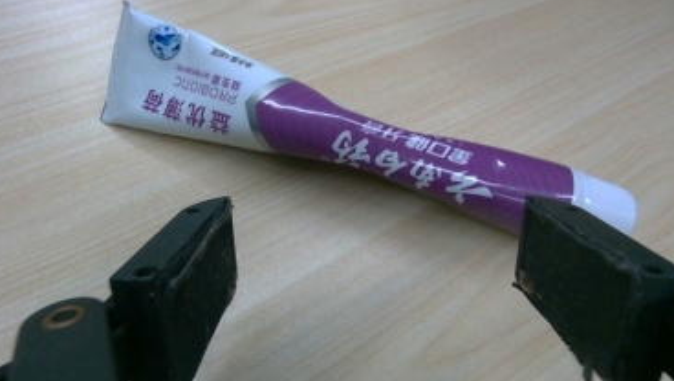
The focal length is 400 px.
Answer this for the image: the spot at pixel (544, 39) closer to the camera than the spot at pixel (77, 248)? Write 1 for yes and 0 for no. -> 0
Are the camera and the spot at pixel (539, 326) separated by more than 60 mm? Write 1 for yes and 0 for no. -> 1
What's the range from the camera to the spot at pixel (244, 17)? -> 205 mm.
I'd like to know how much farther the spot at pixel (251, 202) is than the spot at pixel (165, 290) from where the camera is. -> 83 mm.
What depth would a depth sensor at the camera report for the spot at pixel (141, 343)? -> 65 mm.
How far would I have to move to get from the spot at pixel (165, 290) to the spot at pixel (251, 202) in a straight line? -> 84 mm.
